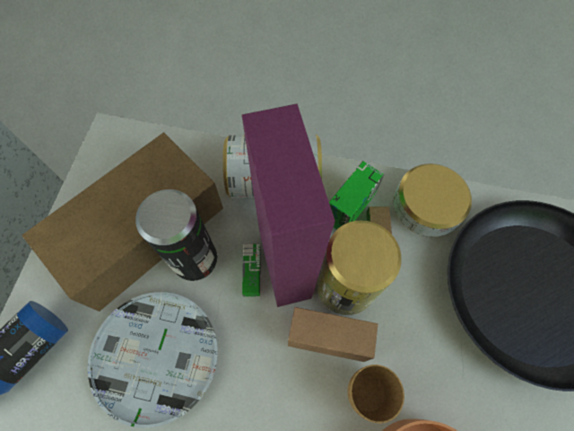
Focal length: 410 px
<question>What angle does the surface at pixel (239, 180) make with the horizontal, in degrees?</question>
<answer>54°</answer>
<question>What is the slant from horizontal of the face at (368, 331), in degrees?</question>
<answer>0°</answer>
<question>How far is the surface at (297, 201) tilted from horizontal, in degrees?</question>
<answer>0°</answer>
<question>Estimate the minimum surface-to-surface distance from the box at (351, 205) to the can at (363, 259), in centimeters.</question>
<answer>3.0cm</answer>
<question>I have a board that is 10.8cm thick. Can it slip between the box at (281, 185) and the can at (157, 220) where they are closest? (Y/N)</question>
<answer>N</answer>
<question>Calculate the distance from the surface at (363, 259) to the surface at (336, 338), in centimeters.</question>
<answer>9.0cm</answer>
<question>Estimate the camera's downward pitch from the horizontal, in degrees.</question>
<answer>67°</answer>
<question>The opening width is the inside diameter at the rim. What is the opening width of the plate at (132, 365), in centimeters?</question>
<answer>12.9cm</answer>
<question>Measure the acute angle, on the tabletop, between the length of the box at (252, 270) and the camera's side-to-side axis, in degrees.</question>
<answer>89°</answer>
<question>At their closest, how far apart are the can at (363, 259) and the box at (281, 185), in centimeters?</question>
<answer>0.8cm</answer>
